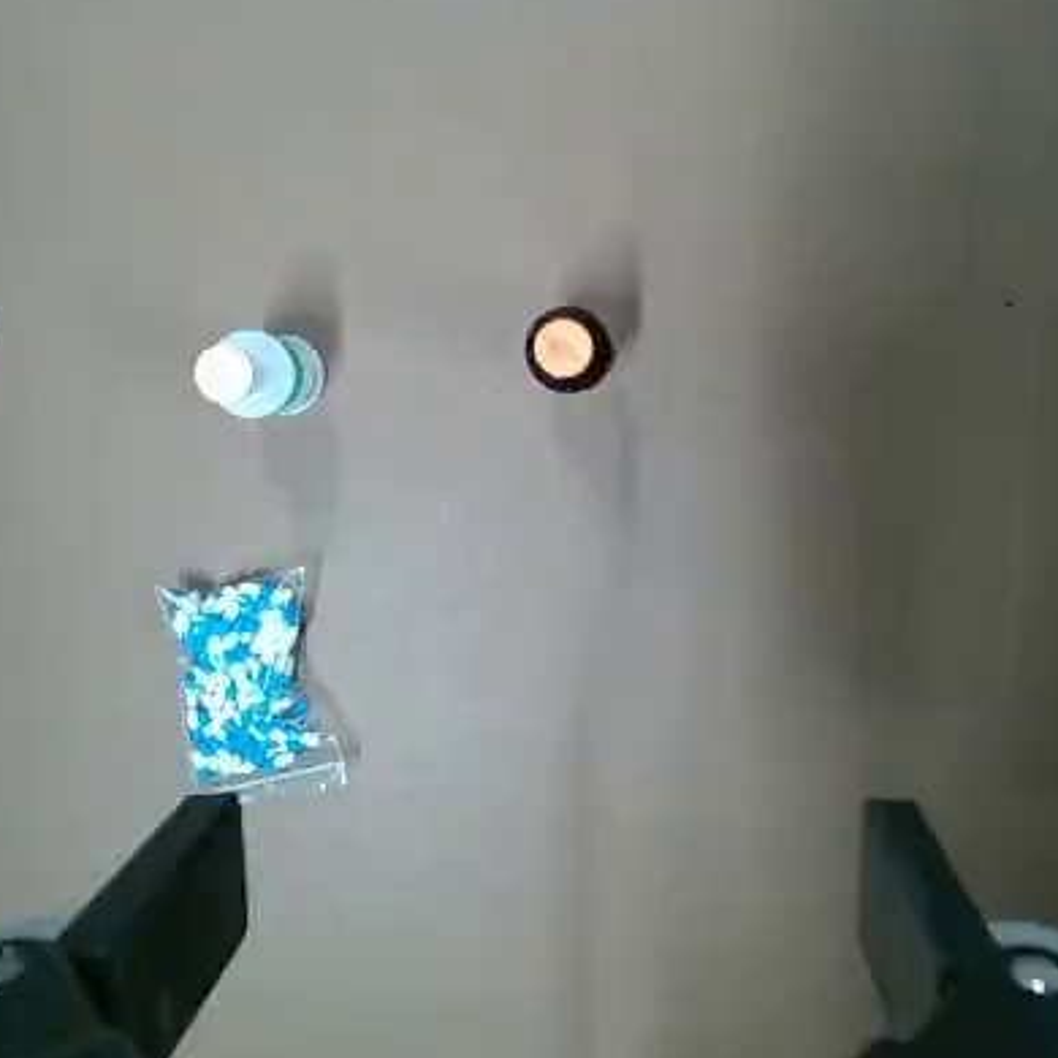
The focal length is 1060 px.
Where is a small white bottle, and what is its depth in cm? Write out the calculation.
Location: (259, 375)
Edge pixels: (250, 419), (268, 331)
Apparent span = √((268 - 250)² + (419 - 331)²) = 90 px
True span ≈ 4.7 cm
Depth = focal length · true span / apparent span = 1060 · 4.7 / 90 = 55.4 cm
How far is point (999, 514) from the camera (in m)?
0.616
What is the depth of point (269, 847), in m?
0.640
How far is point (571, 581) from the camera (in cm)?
62.4
